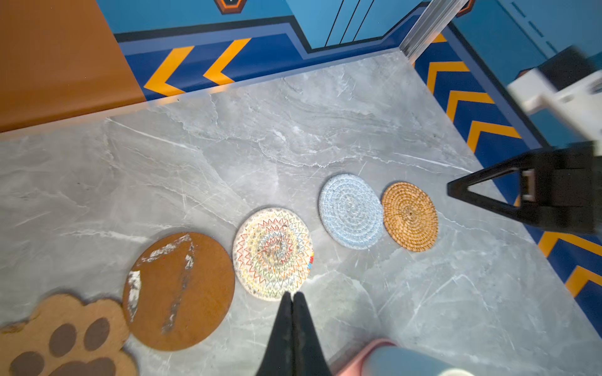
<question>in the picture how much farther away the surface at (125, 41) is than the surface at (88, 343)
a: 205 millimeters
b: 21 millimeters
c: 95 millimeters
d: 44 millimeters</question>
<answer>d</answer>
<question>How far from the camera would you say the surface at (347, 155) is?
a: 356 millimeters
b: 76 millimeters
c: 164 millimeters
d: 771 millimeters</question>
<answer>a</answer>
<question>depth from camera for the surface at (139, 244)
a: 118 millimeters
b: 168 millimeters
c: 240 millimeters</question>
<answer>c</answer>
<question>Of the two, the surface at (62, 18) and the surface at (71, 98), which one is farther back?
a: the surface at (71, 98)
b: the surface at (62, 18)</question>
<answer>a</answer>
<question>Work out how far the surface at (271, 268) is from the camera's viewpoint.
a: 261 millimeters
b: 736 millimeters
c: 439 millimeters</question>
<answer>a</answer>
